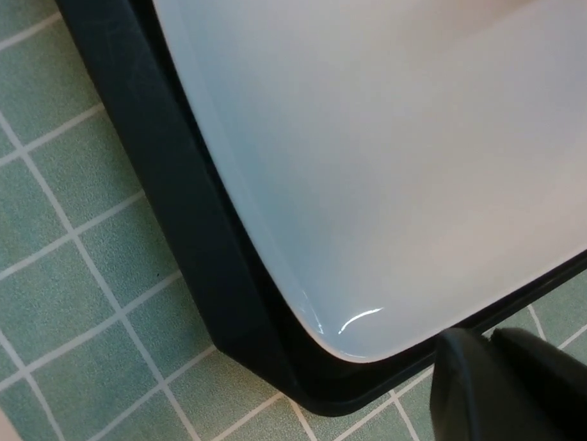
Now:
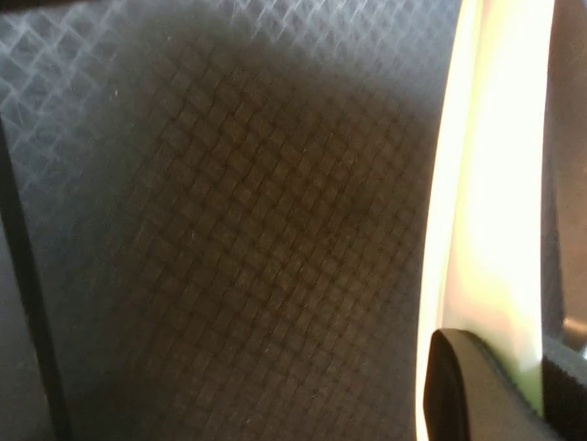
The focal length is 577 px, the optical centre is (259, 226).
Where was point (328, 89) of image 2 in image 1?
out of view
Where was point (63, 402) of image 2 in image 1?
[227, 197]
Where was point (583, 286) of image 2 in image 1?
out of view
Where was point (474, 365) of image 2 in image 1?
on the gripper
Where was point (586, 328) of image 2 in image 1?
out of view
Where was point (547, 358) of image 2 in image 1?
on the gripper
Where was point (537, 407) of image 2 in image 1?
on the gripper
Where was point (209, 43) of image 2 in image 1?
out of view
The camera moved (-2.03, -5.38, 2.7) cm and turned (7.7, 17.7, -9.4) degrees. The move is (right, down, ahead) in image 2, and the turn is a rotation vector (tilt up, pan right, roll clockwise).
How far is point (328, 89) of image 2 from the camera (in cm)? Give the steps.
In image 1: out of view, so can't triangulate
Depth ≈ 29.5 cm
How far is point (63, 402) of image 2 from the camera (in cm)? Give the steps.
In image 1: (227, 197)
Lens distortion: small
Corrected for the turn = (227, 197) rotated by (-7.7, -17.7, 9.4) degrees = (38, 255)
Shift in y = 255 − 402 = -147 px
Pixels from centre = 255 − 226 = 29 px
Depth = (focal length × move down − pixels from centre × move ahead) / shift = (577 × (-5.38) − 29 × 2.7) / (-147) = (-3104.26 − 78.3) / (-147) = -3182.56 / (-147) = 21.7 cm
